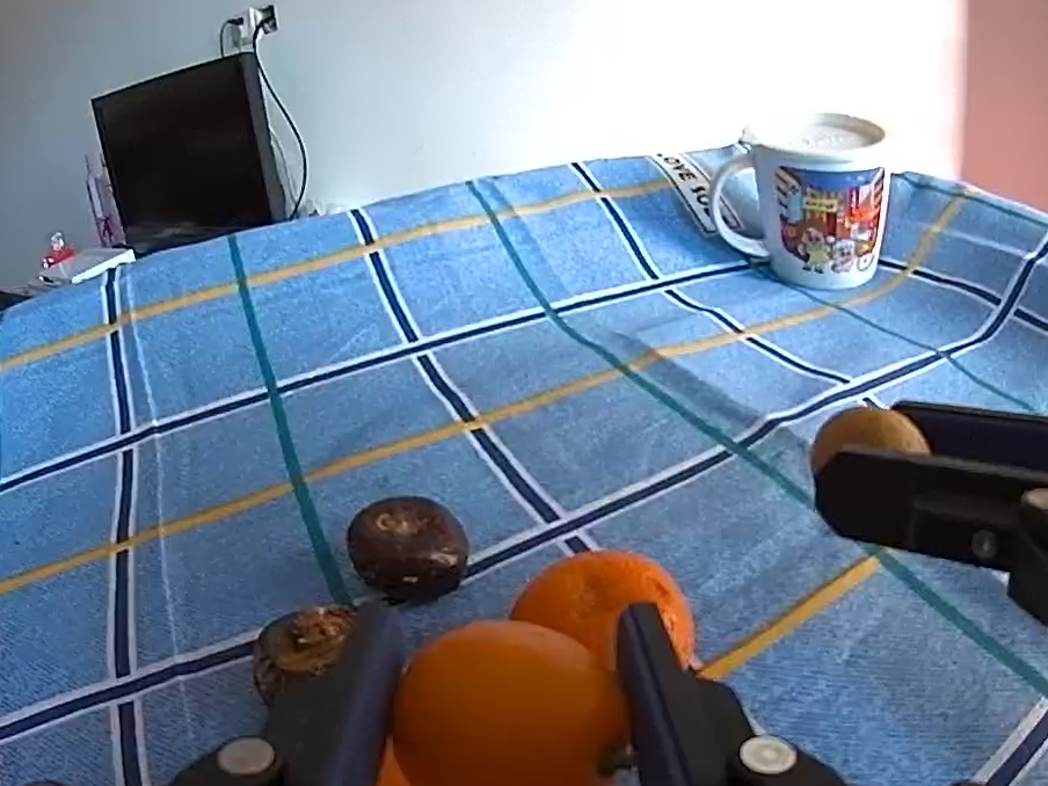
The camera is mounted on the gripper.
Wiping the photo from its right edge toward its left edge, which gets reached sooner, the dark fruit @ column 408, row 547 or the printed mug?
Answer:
the printed mug
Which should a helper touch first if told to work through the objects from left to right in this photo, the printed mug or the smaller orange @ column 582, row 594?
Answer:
the smaller orange
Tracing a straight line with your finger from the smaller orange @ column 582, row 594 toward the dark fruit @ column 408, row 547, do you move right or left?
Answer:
left
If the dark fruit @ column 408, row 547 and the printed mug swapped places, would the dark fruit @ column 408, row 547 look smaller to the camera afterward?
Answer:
yes
